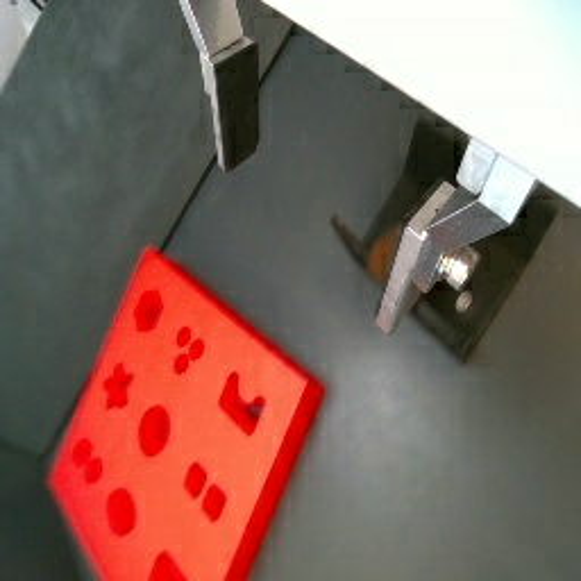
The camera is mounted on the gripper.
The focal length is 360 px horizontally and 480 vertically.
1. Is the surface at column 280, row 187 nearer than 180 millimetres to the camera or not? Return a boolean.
False
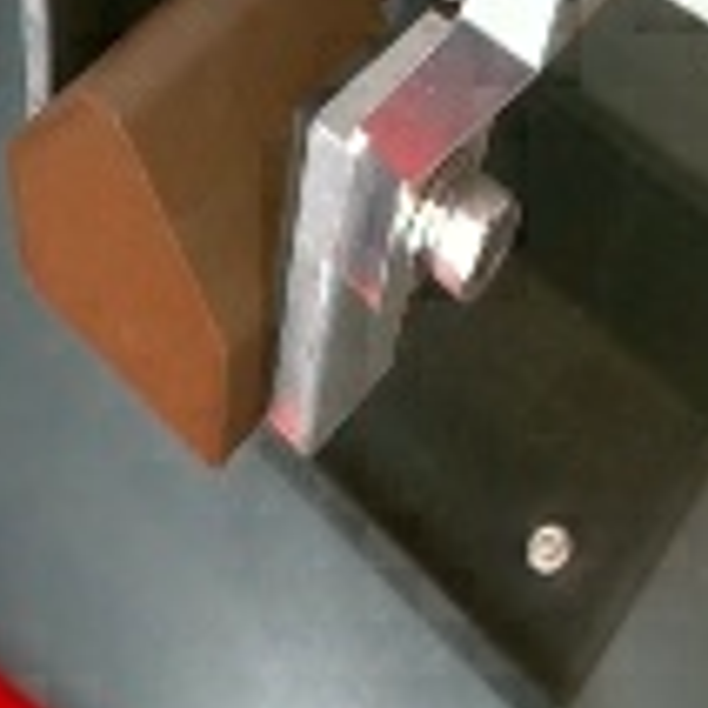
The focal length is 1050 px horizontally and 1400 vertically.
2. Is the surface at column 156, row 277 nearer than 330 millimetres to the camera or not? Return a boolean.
True
